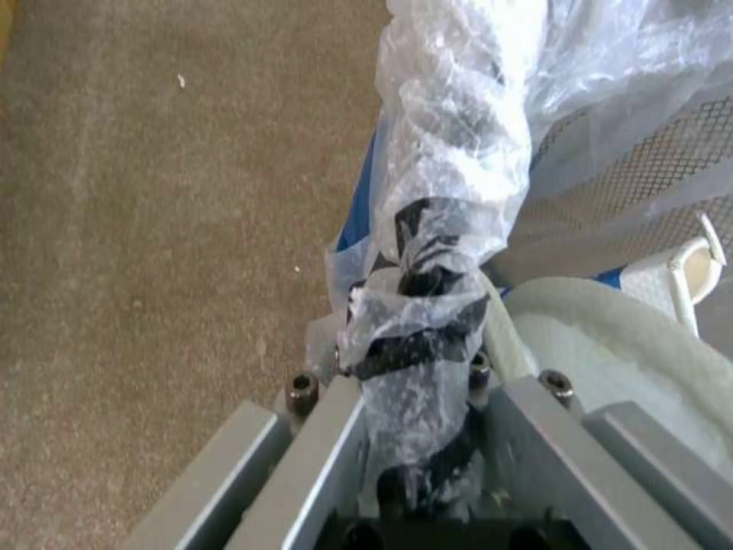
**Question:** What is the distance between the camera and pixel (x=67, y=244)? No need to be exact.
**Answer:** Roughly 344 mm

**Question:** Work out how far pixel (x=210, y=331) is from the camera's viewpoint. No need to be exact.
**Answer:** Roughly 349 mm

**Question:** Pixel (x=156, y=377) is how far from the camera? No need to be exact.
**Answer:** Roughly 322 mm

